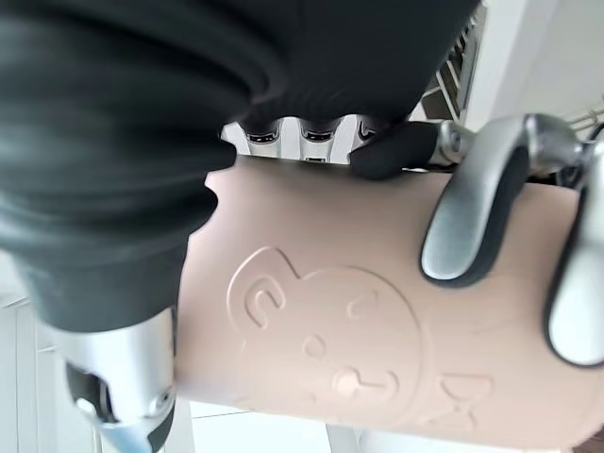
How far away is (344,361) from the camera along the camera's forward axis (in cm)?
9.2

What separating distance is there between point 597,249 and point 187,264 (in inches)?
4.34

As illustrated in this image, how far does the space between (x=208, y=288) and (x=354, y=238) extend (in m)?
0.048

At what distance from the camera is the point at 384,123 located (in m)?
0.095

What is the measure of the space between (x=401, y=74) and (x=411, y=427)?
10.4 cm

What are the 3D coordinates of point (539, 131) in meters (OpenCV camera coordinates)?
(0.067, -0.029, 0.079)

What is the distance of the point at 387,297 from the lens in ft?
0.296

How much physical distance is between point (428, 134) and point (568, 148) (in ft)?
0.117

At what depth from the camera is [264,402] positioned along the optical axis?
105 mm

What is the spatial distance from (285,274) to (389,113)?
0.058m

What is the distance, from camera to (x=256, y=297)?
0.307 ft

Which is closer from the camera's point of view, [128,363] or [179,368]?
[128,363]

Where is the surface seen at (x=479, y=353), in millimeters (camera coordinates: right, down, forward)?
(57, 33, 88)

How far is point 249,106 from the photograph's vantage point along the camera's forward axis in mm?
60

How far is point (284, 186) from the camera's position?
0.097m

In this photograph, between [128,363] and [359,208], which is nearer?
[128,363]

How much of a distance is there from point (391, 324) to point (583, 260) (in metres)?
0.050

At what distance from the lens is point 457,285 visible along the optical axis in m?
0.080

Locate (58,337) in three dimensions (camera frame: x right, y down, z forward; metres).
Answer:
(-0.050, 0.021, 0.066)

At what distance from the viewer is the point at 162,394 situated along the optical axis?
85 millimetres

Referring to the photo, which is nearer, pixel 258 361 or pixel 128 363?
pixel 128 363
